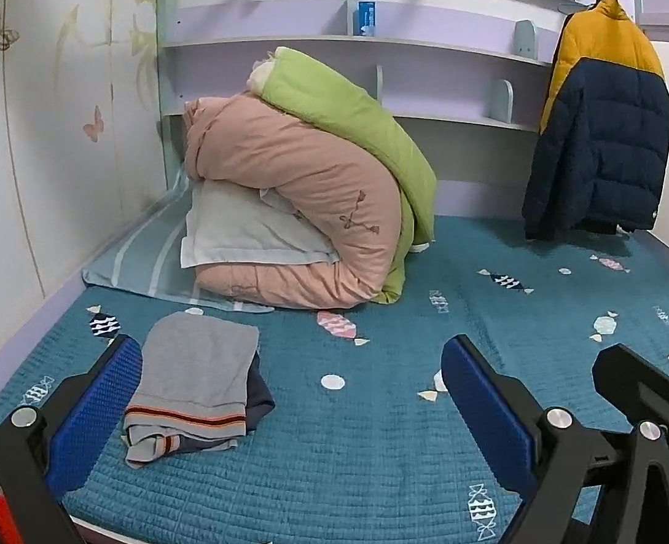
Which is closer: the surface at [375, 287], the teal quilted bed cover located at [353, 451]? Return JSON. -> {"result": "teal quilted bed cover located at [353, 451]"}
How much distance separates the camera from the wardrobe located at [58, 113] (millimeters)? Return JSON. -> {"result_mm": 621}
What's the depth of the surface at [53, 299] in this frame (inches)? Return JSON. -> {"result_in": 26.2}
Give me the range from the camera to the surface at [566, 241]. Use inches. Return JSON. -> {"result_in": 49.0}
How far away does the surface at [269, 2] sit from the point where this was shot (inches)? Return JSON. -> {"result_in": 40.3}
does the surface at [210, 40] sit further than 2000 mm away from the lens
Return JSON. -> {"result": false}
